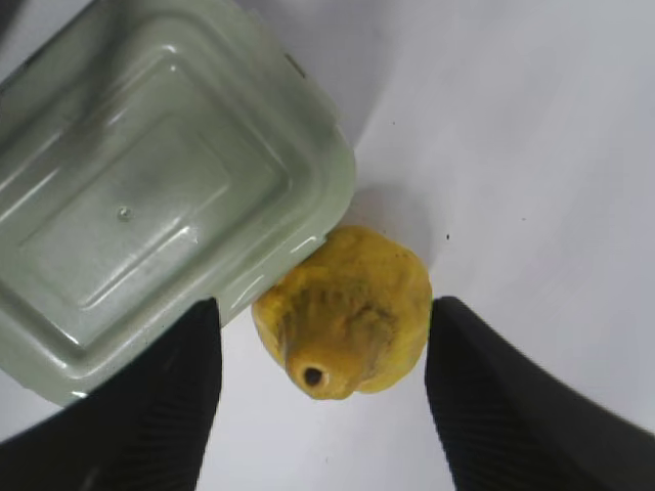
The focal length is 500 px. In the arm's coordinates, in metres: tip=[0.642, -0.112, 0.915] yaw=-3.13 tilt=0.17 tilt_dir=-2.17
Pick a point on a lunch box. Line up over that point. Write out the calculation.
Lunch box: pixel (155, 195)
Going straight down, the gripper lands at: (302, 241)
Gap right in the image ≈ -0.052 m
Gap up in the image ≈ 0.019 m
Image right, in the arm's axes = (cos(yaw), sin(yaw)) = (cos(-3.13), sin(-3.13)) = (-1.000, -0.012)
Image up, in the arm's axes = (-sin(yaw), cos(yaw)) = (0.012, -1.000)
Move = gap right * image right + gap up * image up = -0.052 * (-1.000, -0.012) + 0.019 * (0.012, -1.000) = (0.052, -0.018) m
Goal = tip + move = (0.642, -0.112) + (0.052, -0.018) = (0.694, -0.130) m
Length of the move = sqrt(0.052^2 + (-0.018)^2) = 0.055 m
Lined up to begin with (within 0.02 m)? 0.055 >= 0.02, so no
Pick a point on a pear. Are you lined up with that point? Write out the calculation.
Pear: pixel (348, 308)
Going straight down, the gripper lands at: (302, 241)
Gap right in the image ≈ 0.016 m
Gap up in the image ≈ -0.023 m
Image right, in the arm's axes = (cos(yaw), sin(yaw)) = (cos(-3.13), sin(-3.13)) = (-1.000, -0.012)
Image up, in the arm's axes = (-sin(yaw), cos(yaw)) = (0.012, -1.000)
Move = gap right * image right + gap up * image up = 0.016 * (-1.000, -0.012) + (-0.023) * (0.012, -1.000) = (-0.016, 0.023) m
Goal = tip + move = (0.642, -0.112) + (-0.016, 0.023) = (0.626, -0.089) m
Length of the move = sqrt((-0.016)^2 + 0.023^2) = 0.028 m
Lined up (within 0.02 m)? 0.028 >= 0.02, so no
